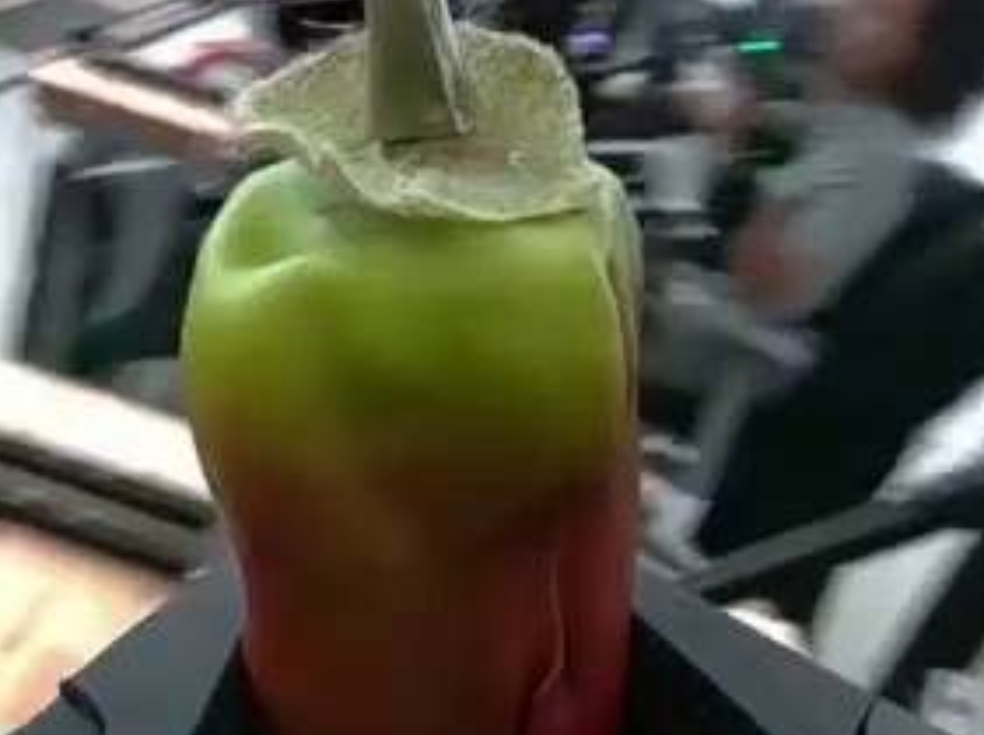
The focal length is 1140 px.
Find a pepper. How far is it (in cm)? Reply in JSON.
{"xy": [418, 530], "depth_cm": 7.9}
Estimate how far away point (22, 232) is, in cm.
326.2
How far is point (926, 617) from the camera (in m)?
0.634
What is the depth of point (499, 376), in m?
0.077
